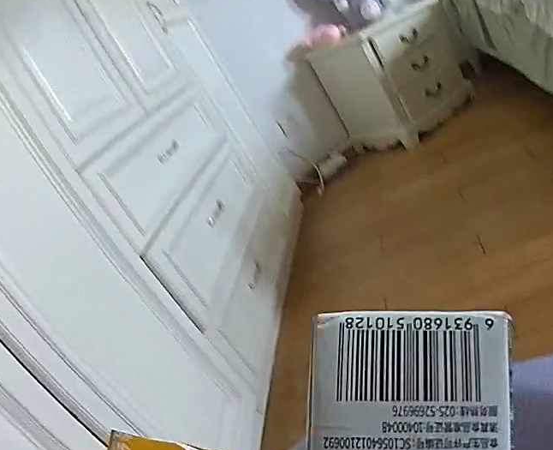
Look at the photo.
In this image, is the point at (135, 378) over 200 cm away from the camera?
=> no
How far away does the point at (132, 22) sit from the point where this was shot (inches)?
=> Maybe 63.0 in.
